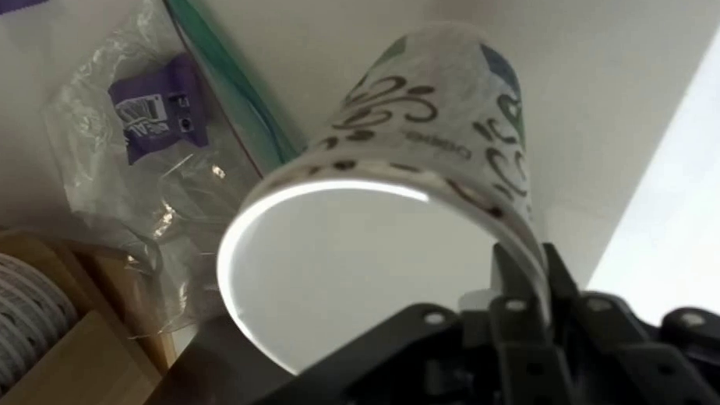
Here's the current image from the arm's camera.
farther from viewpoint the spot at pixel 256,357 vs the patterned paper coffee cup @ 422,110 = the spot at pixel 256,357
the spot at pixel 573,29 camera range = 25.6 cm
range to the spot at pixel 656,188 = 28.3 cm
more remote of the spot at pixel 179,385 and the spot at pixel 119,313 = the spot at pixel 119,313
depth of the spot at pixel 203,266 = 37.9 cm
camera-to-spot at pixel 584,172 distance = 29.0 cm
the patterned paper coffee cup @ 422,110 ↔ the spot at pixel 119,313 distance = 33.3 cm
